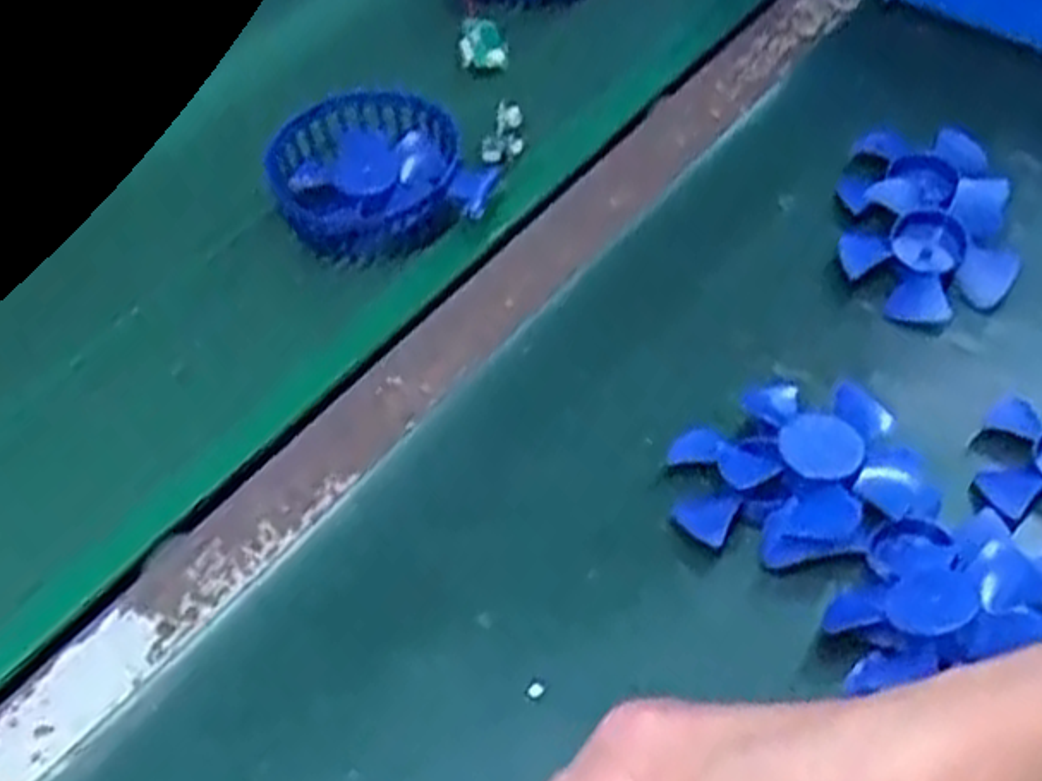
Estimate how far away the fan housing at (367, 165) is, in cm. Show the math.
Edges: (265, 175), (500, 175)
Physical size ~ 11.1 cm
Size in pixels = 500 - 265 = 235 px
Focal length ~ 1260 px
Distance from the camera = focal length * physical size / size in pixels = 1260 * 11.1 / 235 = 59.5 cm
